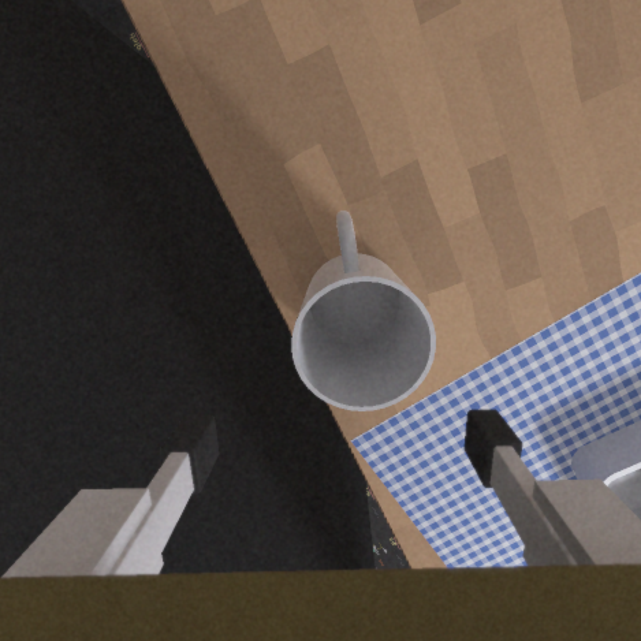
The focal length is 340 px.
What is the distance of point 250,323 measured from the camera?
2.949 feet

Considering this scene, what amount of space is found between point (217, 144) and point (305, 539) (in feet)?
2.39

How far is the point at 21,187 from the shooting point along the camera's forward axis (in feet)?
1.32

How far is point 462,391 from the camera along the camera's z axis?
329 millimetres

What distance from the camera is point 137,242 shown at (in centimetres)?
57.1

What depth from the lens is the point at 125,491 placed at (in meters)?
0.08

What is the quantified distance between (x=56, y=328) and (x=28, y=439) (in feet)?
0.38

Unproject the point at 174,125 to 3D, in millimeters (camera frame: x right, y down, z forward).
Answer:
(-398, -540, 944)

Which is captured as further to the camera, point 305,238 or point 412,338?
point 305,238

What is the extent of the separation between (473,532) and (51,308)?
51.2 cm

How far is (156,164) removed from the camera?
74.6 cm

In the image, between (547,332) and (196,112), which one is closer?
(196,112)

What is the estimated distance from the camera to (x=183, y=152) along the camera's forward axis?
0.93 meters

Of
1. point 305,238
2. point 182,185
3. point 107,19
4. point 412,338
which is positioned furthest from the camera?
point 107,19

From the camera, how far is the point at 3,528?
27.7 centimetres

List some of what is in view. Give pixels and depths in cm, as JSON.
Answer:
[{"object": "mug", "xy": [361, 331], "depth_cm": 31.1}]

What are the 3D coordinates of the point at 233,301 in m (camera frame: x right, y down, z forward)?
(-0.208, -0.050, 0.846)

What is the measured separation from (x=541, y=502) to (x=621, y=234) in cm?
31.2
